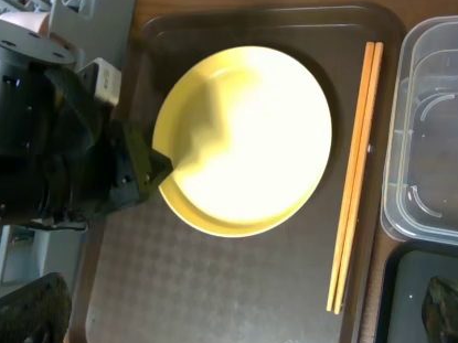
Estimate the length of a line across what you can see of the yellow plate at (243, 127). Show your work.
Actual span ~ 19.0 cm
Edge pixels: (228, 50), (258, 232)
Span in pixels = sqrt((258 - 228)**2 + (232 - 50)**2) = 184 px
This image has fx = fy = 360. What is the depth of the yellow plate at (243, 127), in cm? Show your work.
Distance = focal length * actual span / span in pixels = 360 * 19.0 / 184 = 37.2 cm
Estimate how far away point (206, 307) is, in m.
0.34
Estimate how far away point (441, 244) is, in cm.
27.6
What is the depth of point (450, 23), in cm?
24.7
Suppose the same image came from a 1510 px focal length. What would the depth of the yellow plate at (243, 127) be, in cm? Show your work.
Distance = focal length * actual span / span in pixels = 1510 * 19.0 / 184 = 155.9 cm
